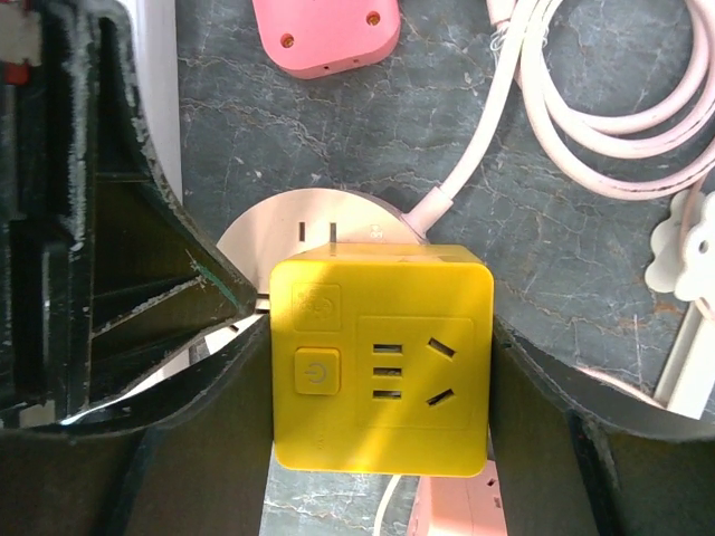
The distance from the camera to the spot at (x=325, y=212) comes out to seven inches.
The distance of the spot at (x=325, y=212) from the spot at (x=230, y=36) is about four inches.
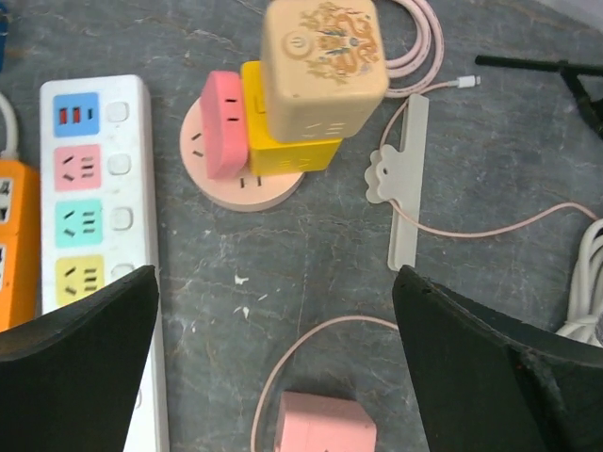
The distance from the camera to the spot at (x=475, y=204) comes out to fourteen inches.
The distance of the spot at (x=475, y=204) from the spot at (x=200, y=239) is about nine inches.
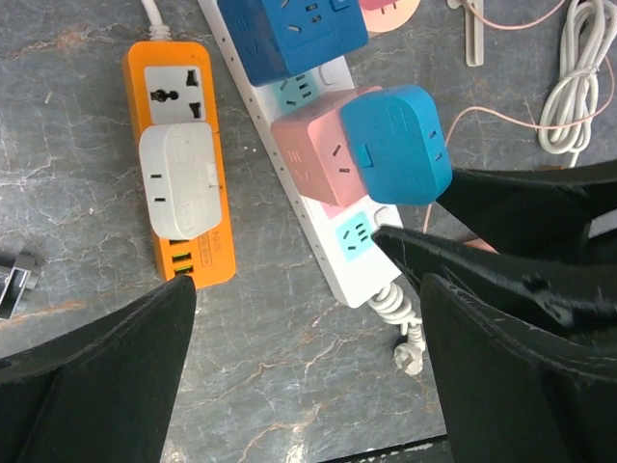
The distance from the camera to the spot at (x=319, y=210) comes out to thirteen inches.
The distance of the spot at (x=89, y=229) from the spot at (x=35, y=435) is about nine inches.
